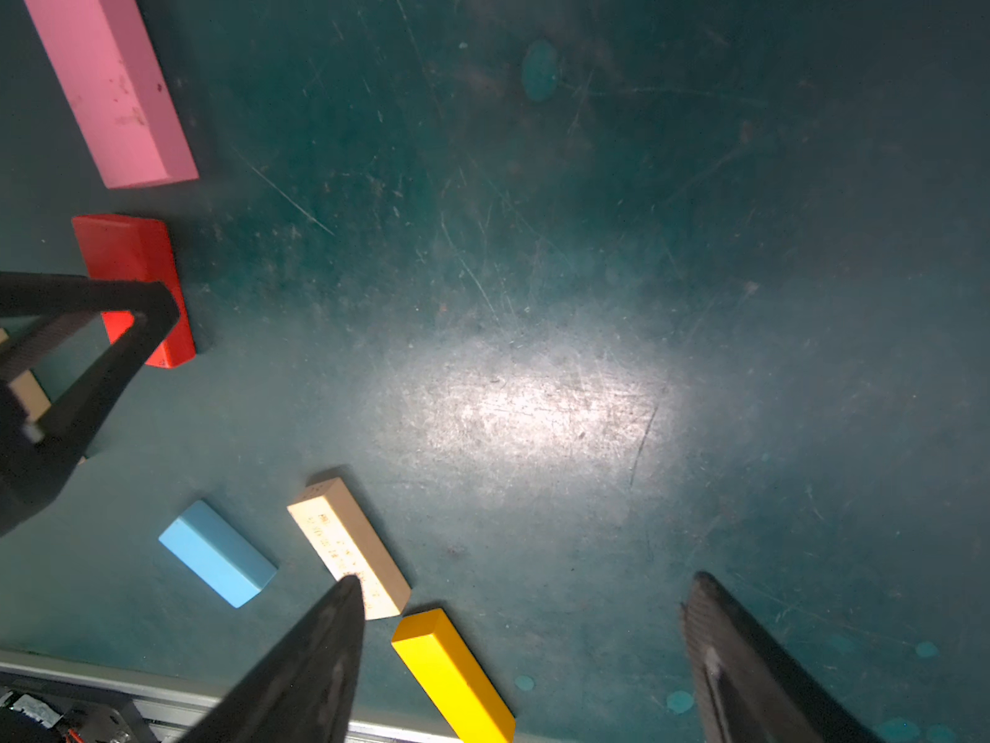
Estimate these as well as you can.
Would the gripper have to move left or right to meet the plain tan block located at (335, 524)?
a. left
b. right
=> a
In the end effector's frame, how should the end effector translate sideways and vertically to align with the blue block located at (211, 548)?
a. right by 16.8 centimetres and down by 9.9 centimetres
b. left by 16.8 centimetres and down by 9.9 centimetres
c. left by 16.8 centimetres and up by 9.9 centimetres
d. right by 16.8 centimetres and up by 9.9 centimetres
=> b
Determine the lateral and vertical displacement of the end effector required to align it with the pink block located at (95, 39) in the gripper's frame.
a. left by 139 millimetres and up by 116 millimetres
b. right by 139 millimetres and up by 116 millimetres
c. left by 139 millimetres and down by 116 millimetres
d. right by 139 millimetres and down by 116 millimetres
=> a
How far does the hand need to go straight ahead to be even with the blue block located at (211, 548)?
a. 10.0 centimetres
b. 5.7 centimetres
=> a
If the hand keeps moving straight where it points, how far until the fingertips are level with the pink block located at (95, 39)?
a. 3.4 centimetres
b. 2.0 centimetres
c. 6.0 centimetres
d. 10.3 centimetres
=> d
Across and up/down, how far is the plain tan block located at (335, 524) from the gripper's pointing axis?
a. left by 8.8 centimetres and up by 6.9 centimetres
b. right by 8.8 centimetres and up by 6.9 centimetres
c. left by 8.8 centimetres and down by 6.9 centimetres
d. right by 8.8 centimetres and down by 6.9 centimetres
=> c
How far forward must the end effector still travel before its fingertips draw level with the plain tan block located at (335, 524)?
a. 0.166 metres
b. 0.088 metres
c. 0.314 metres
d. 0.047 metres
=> b
